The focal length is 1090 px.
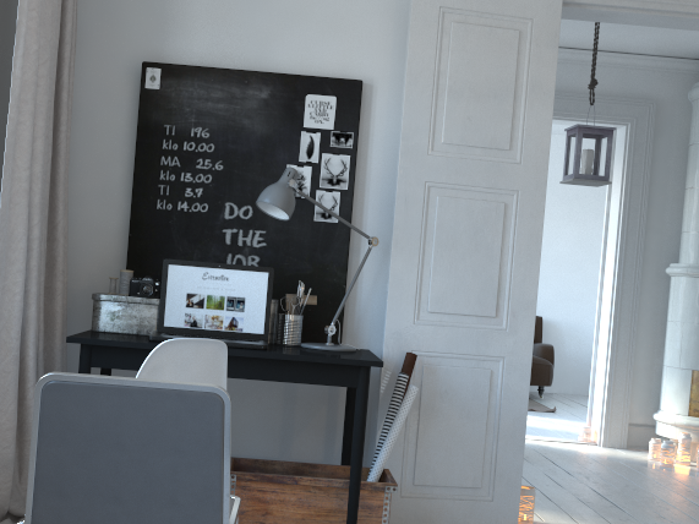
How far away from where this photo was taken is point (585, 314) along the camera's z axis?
1194cm

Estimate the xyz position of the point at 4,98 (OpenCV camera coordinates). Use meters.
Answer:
(-1.43, -0.68, 4.47)

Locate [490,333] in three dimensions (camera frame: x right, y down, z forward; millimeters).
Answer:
(603, 308, 4681)

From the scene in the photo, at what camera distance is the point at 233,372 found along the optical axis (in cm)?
399

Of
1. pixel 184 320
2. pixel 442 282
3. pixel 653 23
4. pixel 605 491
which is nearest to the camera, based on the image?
pixel 184 320

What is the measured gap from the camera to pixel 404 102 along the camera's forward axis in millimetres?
4594

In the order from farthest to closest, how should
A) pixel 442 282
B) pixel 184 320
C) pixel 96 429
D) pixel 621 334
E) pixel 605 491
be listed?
pixel 621 334, pixel 605 491, pixel 442 282, pixel 184 320, pixel 96 429

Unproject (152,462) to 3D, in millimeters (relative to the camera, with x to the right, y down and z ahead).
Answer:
(-431, 438, 2347)

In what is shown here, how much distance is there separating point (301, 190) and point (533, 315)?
114 cm

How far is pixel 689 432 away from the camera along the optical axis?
738 cm

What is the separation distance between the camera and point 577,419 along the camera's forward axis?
956cm

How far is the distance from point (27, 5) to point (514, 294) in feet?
7.54

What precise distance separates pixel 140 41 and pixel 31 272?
128cm

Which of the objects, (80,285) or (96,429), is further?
(80,285)

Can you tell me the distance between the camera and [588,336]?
11935mm

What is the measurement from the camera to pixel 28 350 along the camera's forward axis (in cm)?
395

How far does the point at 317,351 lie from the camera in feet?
13.8

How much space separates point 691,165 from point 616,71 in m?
0.88

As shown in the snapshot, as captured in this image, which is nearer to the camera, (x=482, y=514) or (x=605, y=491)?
(x=482, y=514)

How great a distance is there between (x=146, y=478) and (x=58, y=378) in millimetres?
292

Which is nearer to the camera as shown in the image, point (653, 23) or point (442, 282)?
point (442, 282)

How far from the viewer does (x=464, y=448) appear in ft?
15.3

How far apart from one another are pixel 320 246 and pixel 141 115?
3.12 ft
